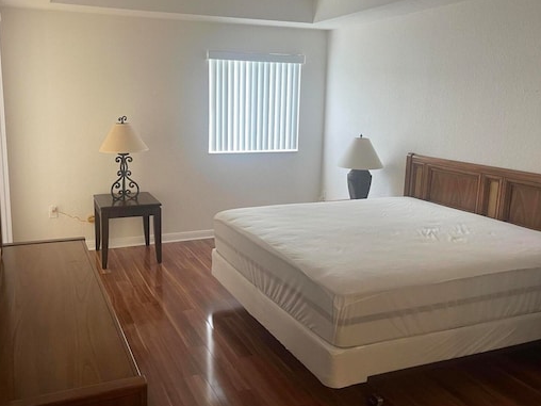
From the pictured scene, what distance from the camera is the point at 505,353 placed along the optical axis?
10.4ft

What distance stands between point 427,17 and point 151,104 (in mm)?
2696

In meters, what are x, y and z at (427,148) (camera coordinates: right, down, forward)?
(1.38, -0.48, 4.49)

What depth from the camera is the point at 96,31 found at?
4662 mm

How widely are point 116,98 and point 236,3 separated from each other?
1483 mm

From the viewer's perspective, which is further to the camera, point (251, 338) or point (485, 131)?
point (485, 131)

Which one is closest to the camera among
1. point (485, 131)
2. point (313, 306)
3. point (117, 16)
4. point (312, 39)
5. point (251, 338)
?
point (313, 306)

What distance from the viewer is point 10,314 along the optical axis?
6.14 feet

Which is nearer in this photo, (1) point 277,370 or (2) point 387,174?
(1) point 277,370

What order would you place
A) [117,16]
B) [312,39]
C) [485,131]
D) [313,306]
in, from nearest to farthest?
[313,306]
[485,131]
[117,16]
[312,39]

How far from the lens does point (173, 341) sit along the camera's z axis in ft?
10.5

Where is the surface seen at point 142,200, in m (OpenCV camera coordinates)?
(-1.18, -0.02, 4.64)

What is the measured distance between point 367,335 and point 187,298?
70.5 inches

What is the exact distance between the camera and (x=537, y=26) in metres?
3.47

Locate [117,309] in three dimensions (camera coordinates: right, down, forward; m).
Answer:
(-1.10, 0.76, 3.63)

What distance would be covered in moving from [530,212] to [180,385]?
8.60 feet

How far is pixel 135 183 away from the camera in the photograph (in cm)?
497

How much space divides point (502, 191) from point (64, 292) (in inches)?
122

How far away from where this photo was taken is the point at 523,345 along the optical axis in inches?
123

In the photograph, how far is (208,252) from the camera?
5054mm

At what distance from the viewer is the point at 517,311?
9.28 feet

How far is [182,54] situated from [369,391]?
3.69 metres

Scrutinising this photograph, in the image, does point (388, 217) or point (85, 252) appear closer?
point (85, 252)
